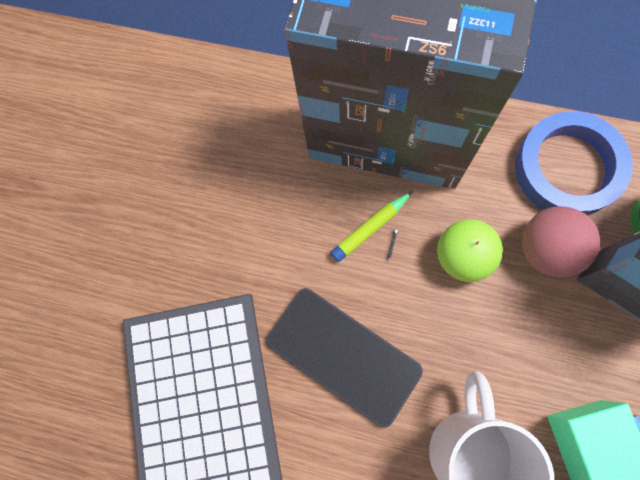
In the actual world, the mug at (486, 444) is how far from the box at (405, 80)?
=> 33.3 cm
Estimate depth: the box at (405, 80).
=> 36.4 cm
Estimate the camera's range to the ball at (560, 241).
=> 45.1 cm
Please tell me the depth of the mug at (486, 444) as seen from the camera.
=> 46.9 cm
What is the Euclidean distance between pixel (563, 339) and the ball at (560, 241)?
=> 10.5 cm
